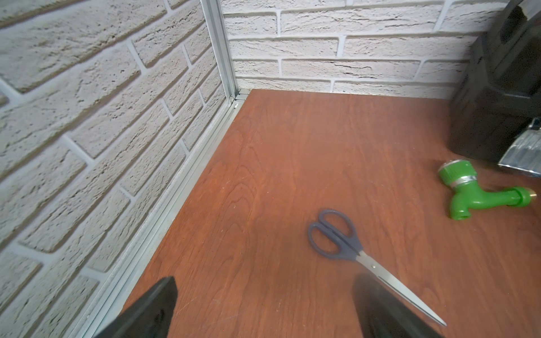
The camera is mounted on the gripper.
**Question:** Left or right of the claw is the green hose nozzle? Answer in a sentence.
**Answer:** In the photo, the green hose nozzle is found to the right of the gripper.

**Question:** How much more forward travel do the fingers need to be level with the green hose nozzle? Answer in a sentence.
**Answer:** The along-axis distance from the fingertips to the green hose nozzle works out to 18.8 centimeters.

